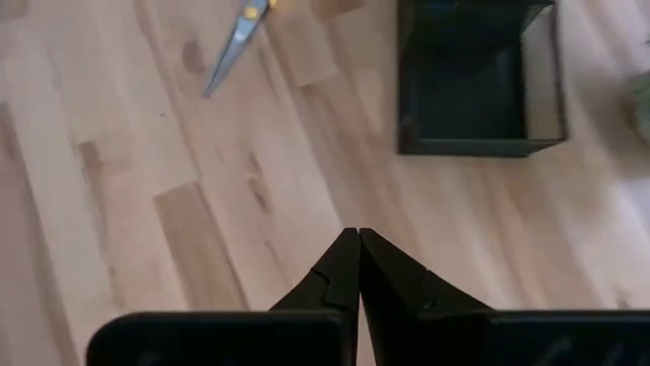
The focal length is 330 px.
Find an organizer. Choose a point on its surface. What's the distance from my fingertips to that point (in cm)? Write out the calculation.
Where the fingertips would meet: pixel (363, 241), depth: about 10.9 cm
Organizer: pixel (475, 86), depth: about 26.8 cm
Ahead = object depth - fingertip depth = 26.8 - 10.9 = 15.9 cm
Right of the fingertips: about 10.7 cm
Down from the fingertips: about -9.8 cm
Straight-line distance = sqrt(ahead^2 + right^2 + down^2) = sqrt(15.9^2 + 10.7^2 + (-9.8)^2) = 21.5 cm
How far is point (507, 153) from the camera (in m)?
0.247
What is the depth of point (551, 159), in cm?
26.2
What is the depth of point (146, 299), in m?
0.245
